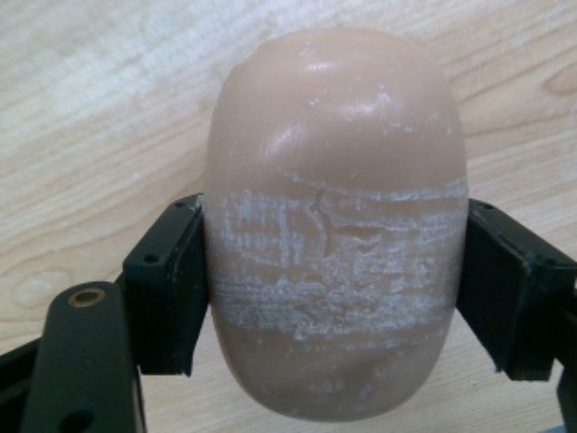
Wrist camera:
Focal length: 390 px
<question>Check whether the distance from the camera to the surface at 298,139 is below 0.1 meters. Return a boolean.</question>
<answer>true</answer>
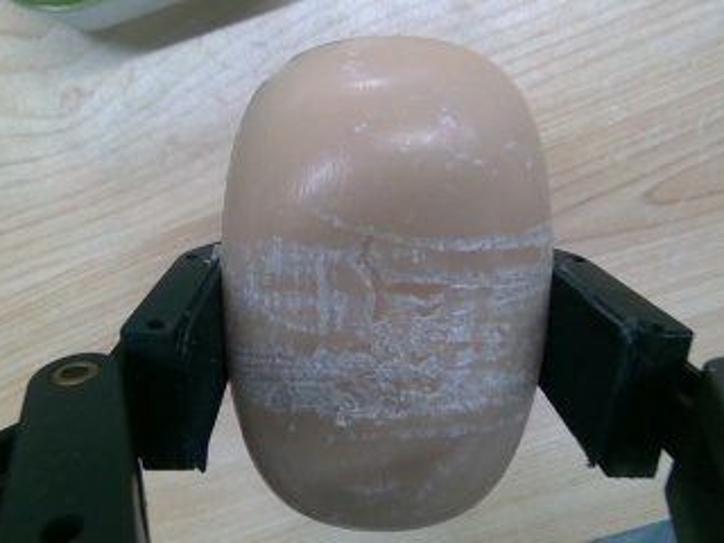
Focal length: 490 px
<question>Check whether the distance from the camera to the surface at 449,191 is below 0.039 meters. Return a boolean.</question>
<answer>false</answer>
